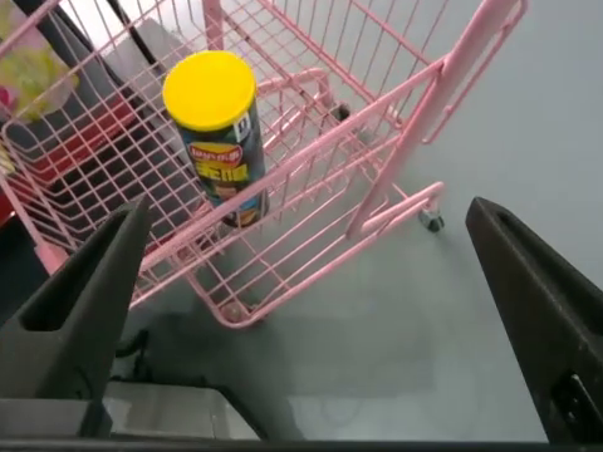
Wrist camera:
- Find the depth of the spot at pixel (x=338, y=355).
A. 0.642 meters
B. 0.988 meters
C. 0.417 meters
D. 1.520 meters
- B. 0.988 meters
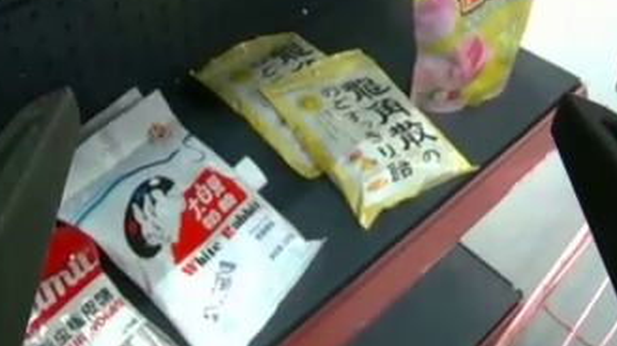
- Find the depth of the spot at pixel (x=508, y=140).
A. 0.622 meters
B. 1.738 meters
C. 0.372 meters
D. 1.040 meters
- A. 0.622 meters
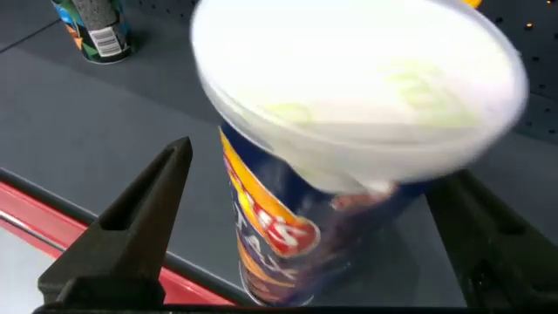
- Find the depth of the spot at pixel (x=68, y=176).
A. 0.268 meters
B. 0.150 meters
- A. 0.268 meters
